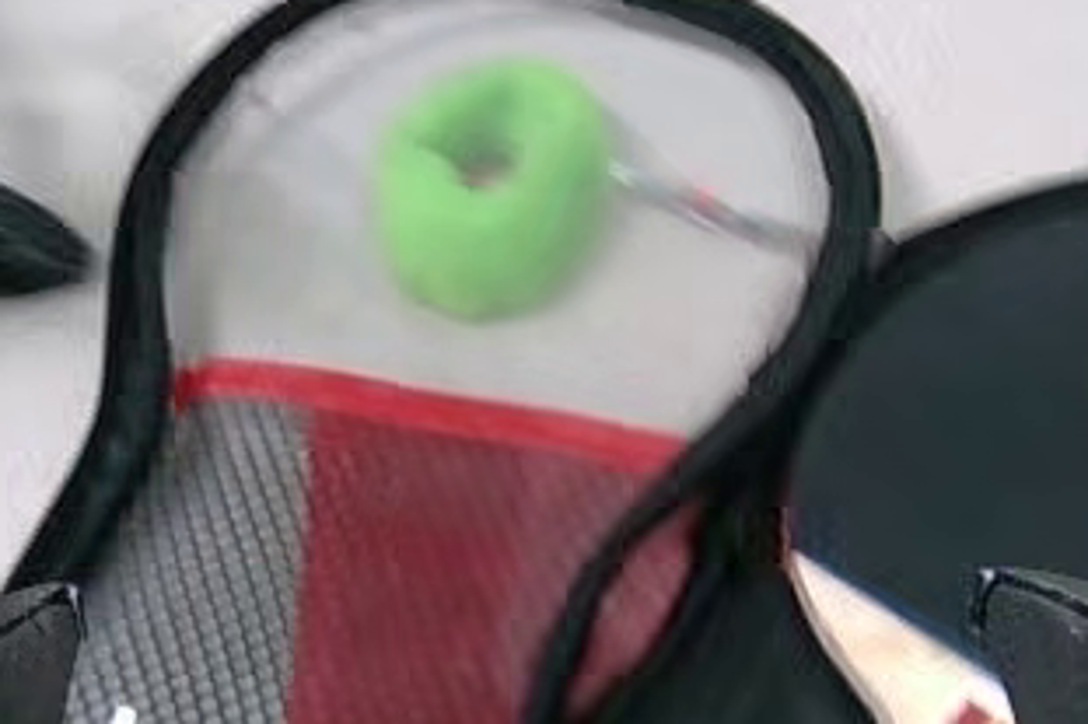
[request] Let's figure out how wide the fuzzy green charm located at (495,159) is. (in mm) A rough figure will do. Reply in plain English.
[reply] 60mm or so.
[request] I want to know how far the fuzzy green charm located at (495,159) is from the camera. (in mm) A rough figure will do. Reply in plain English.
[reply] It's roughly 361mm from the lens.
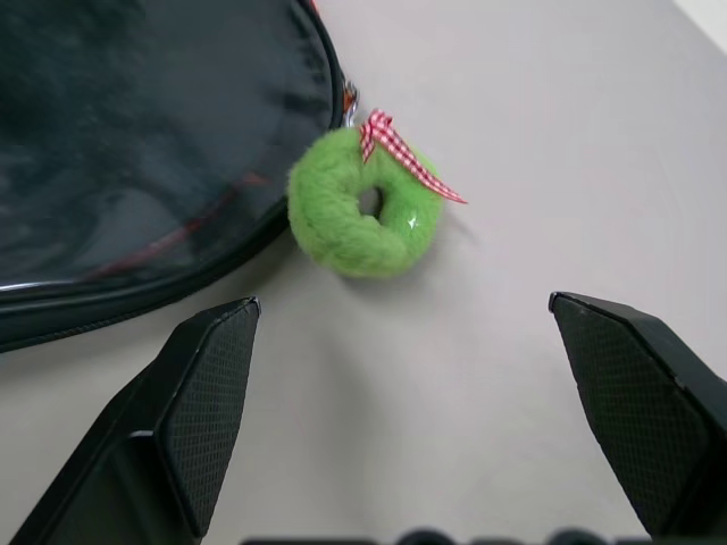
[request] I want to know how far the fuzzy green charm located at (352,243) is from the camera. (in mm) A rough figure will do. Reply in plain English.
[reply] It's roughly 150mm from the lens.
